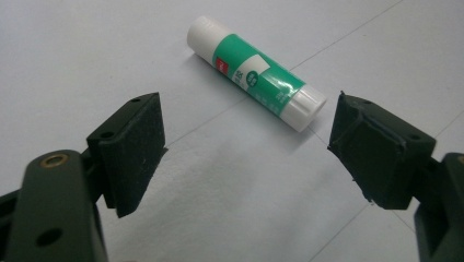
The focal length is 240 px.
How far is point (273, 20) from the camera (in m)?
0.190
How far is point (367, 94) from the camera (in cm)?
15.8
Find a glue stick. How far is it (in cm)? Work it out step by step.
Position in the image: (292, 99)
Opposite edges: (241, 86), (265, 55)
Size in pixels = √((265 − 241)² + (86 − 55)²) = 39 px
Real size ≈ 2.3 cm
Distance from the camera = focal length × real size ÷ size in pixels = 240 × 2.3 ÷ 39 = 14.2 cm
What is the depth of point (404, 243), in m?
0.118
